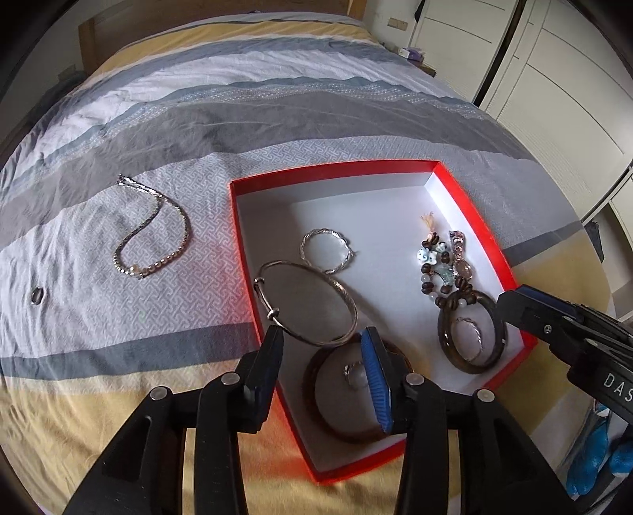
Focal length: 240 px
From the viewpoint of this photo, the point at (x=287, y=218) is 20 centimetres away.
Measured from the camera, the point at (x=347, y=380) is 15 centimetres away.
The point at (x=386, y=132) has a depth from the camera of 28 centimetres.
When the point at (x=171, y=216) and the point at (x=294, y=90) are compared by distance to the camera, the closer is the point at (x=171, y=216).
